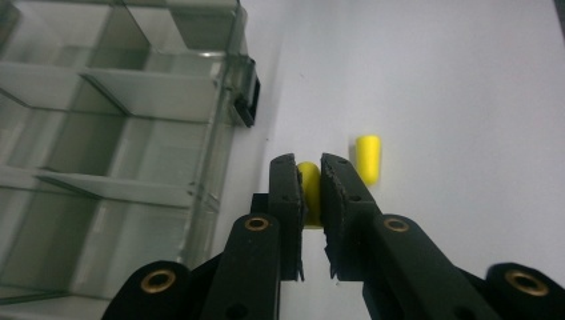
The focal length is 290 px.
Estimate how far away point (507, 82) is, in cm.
16.9
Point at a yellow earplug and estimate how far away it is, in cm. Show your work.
Location: (368, 147)
Endpoints: (356, 160), (379, 160)
Apparent size = 379 − 356 = 23 px
True size ≈ 1.1 cm
Distance from the camera = focal length × true size / apparent size = 290 × 1.1 / 23 = 13.9 cm
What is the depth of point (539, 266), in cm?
13.5
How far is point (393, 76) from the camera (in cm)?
17.2
